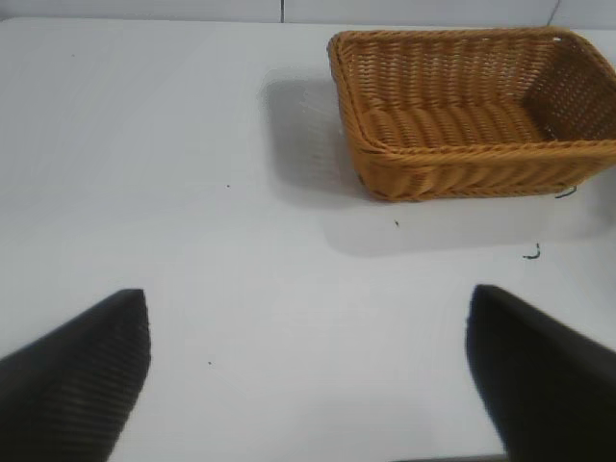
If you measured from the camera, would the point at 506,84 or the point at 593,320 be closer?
the point at 593,320
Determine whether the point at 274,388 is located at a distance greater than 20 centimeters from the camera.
yep
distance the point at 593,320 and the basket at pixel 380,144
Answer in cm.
22.8 centimeters
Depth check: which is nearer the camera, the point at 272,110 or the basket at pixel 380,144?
the basket at pixel 380,144
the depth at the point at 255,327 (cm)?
38.9 centimeters
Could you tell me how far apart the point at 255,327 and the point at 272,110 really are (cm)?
26.7 centimeters
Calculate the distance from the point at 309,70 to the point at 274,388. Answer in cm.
39.2 centimeters
